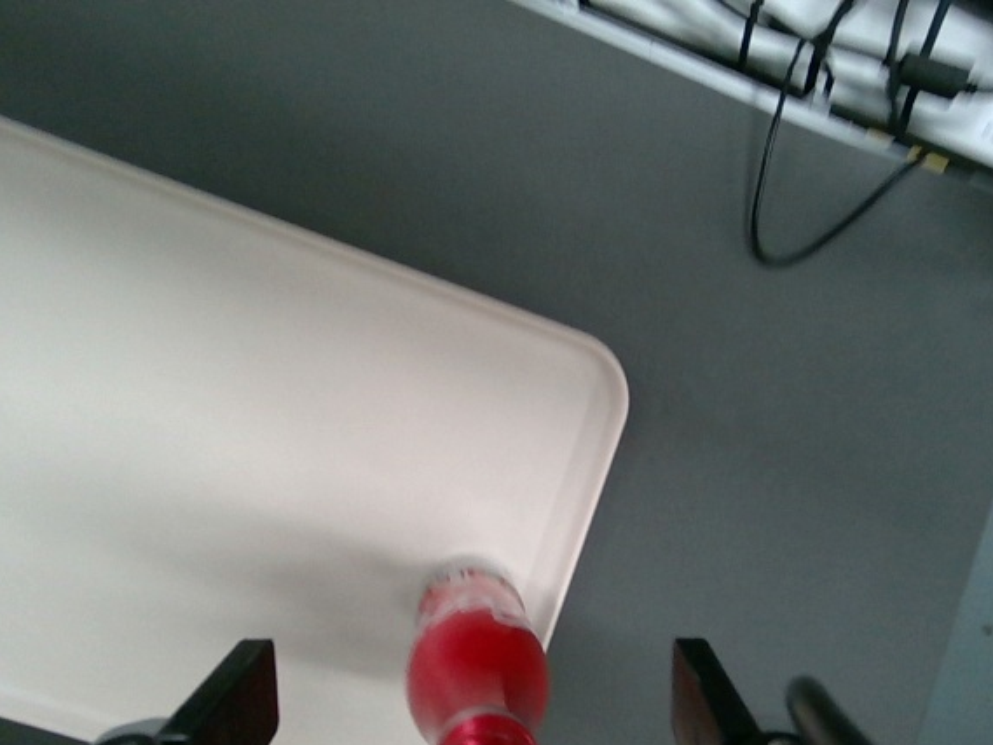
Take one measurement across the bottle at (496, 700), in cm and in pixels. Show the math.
Actual span ≈ 4.3 cm
Edge pixels: (409, 700), (545, 700)
Span in the image = 545 - 409 = 136 px
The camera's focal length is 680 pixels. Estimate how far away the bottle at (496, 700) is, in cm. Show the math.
Depth = focal length · actual span / span in the image = 680 · 4.3 / 136 = 21.5 cm
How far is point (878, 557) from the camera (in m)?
0.37
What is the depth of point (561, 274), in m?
0.36
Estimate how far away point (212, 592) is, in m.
0.33
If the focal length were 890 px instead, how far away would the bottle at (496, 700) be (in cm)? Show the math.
Depth = focal length · actual span / span in the image = 890 · 4.3 / 136 = 28.1 cm
